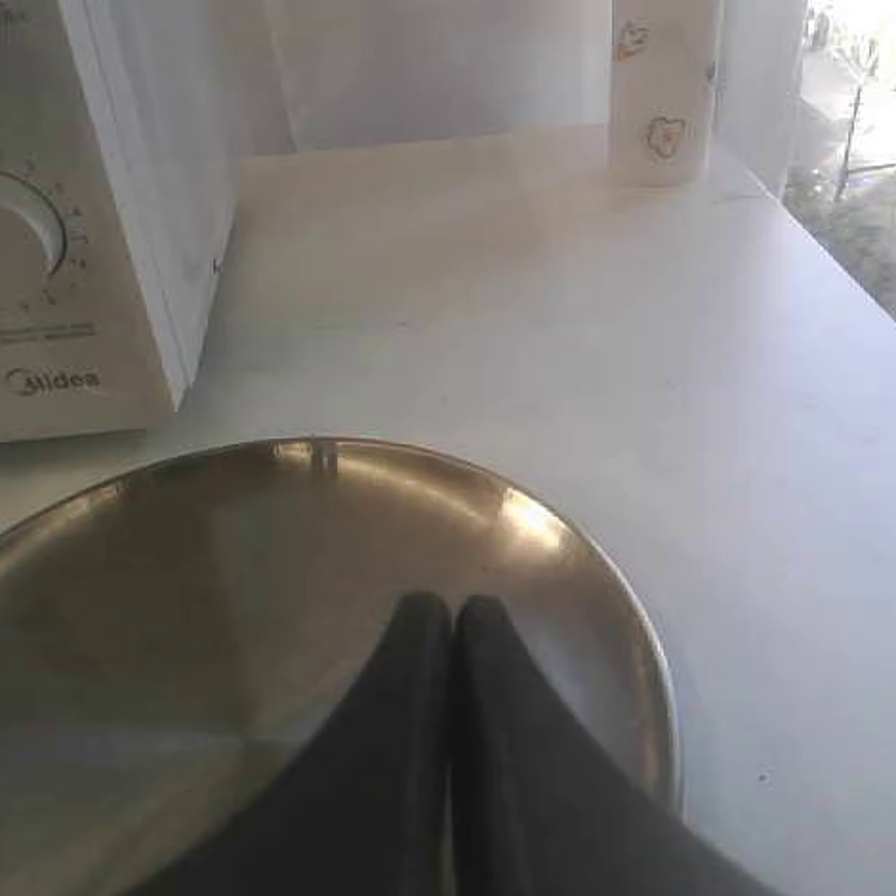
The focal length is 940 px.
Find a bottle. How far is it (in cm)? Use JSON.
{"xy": [668, 86], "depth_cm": 57.5}
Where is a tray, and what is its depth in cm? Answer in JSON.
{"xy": [54, 649], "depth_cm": 31.0}
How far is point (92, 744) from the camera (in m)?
0.28
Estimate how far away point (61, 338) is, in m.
0.36
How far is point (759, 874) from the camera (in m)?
0.24
